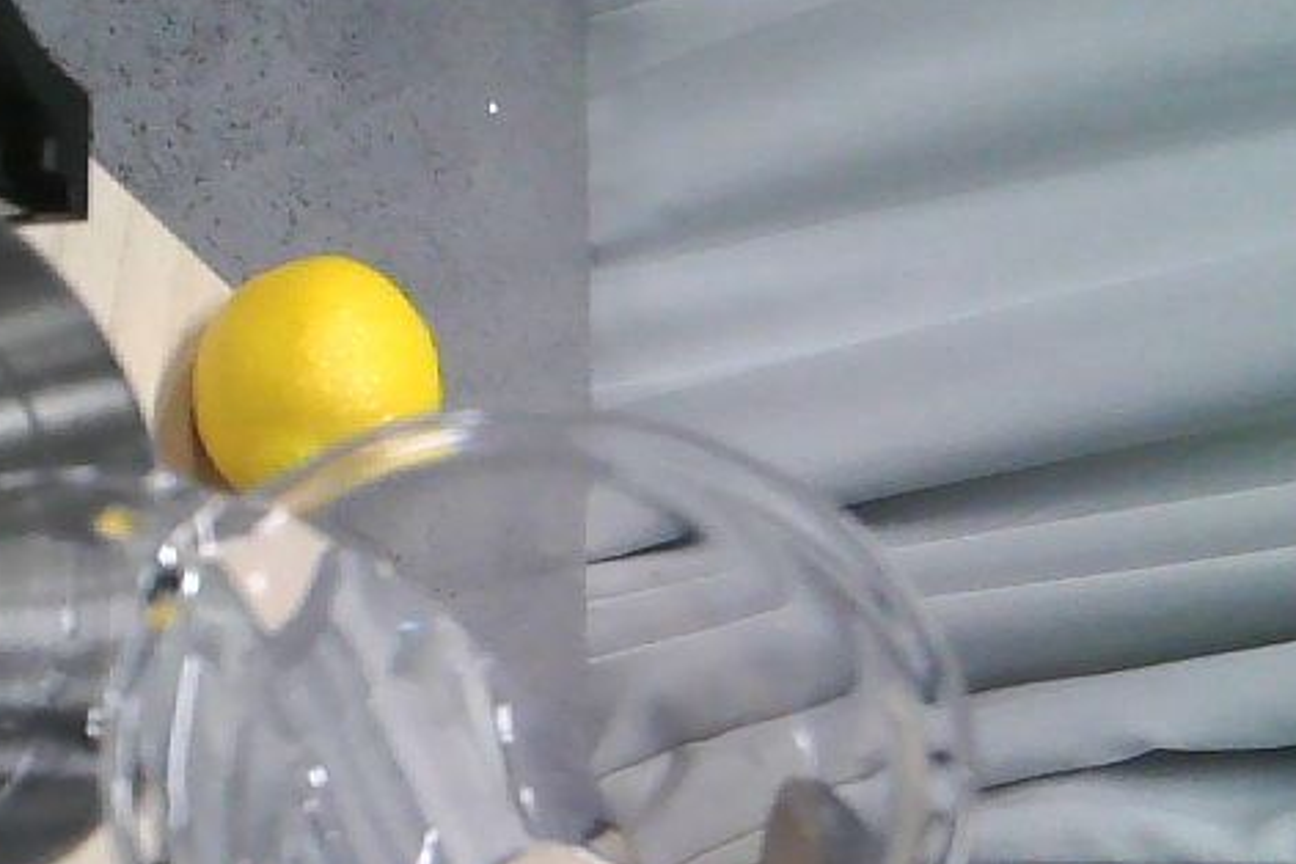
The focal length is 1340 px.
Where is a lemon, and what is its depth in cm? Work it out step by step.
Pixel: (317, 353)
Endpoints: (193, 407), (416, 313)
Apparent span = sqrt((416 - 193)**2 + (407 - 313)**2) = 242 px
True span ~ 6.5 cm
Depth = focal length * true span / apparent span = 1340 * 6.5 / 242 = 36.0 cm
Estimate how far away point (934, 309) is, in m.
0.716
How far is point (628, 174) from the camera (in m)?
0.809
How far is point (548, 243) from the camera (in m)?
0.728
